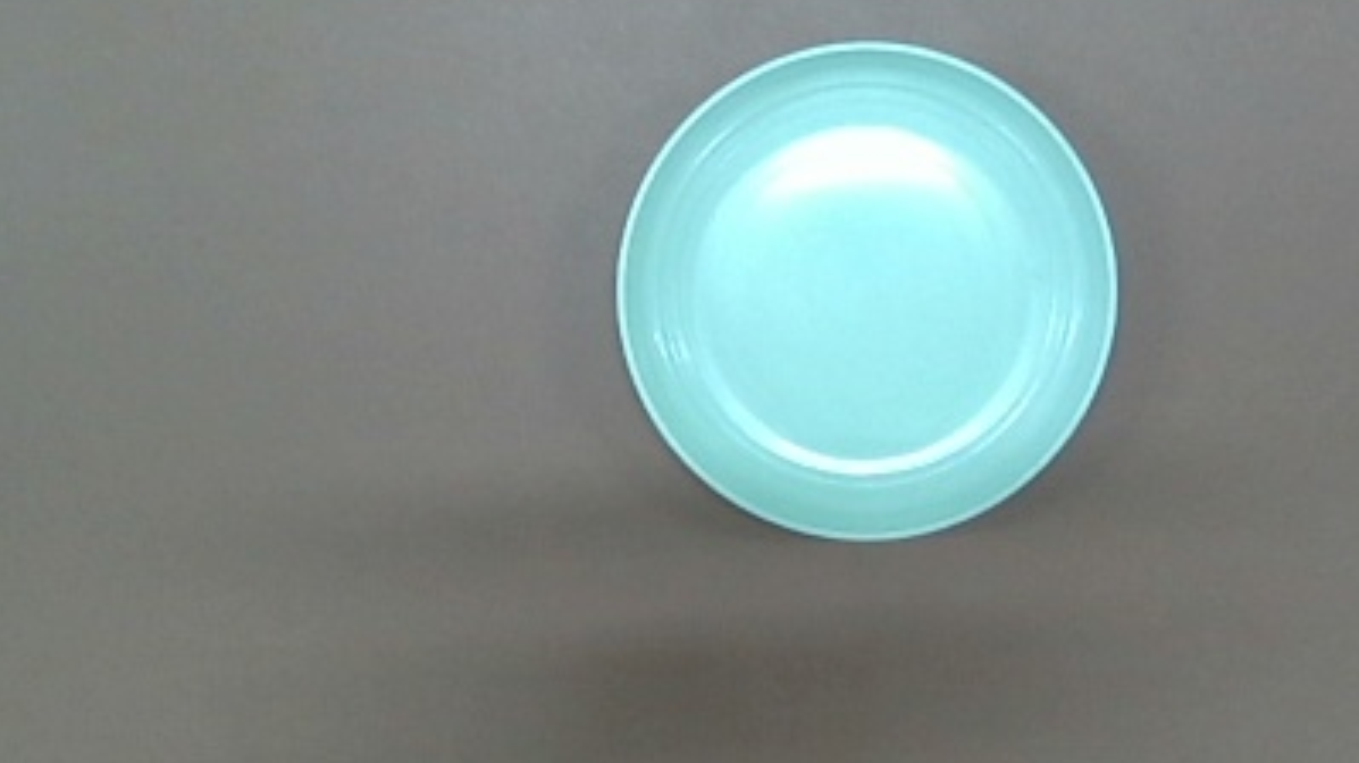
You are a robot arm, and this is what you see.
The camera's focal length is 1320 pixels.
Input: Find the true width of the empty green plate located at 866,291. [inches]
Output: around 7.8 inches
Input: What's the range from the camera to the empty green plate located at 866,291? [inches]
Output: around 21.4 inches
